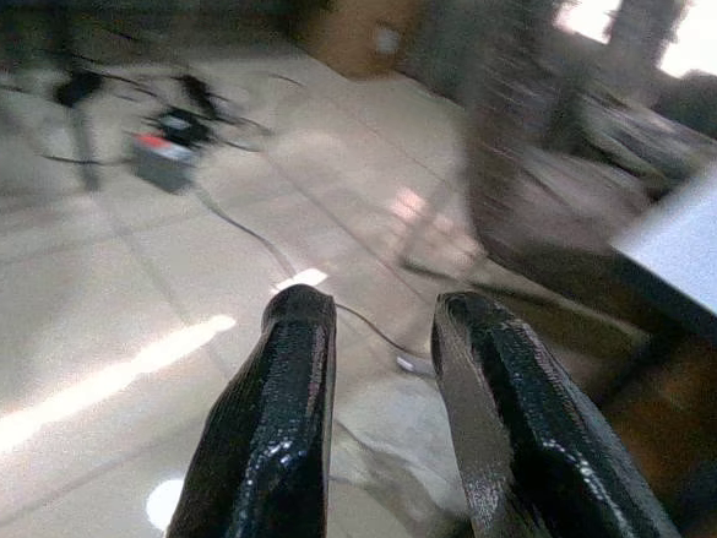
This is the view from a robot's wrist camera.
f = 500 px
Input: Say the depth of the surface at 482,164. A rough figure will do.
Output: 82 cm
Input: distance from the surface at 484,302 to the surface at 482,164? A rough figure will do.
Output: 77 cm
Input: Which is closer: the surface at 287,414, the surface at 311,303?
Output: The surface at 287,414
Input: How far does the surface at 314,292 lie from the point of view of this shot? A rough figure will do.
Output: 9 cm
